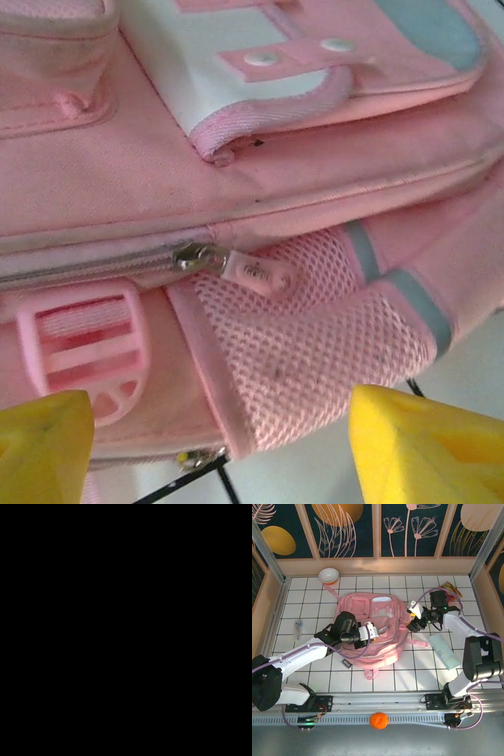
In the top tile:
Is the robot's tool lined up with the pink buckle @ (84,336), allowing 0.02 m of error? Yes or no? no
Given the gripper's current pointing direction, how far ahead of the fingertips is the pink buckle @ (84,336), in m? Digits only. 0.032
